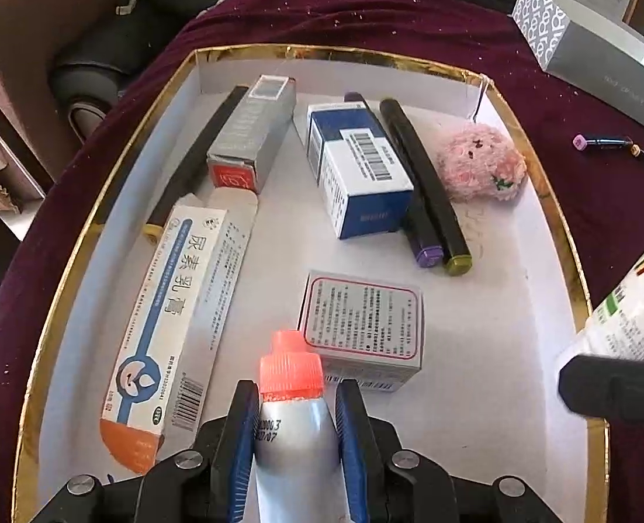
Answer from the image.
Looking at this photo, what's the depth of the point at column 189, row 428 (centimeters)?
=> 11.9 centimeters
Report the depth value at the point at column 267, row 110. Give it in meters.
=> 0.193 meters
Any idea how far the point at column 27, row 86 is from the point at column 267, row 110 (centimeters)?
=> 103.2 centimeters
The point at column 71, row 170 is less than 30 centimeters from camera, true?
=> Yes
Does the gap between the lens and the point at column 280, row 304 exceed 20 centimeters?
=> No
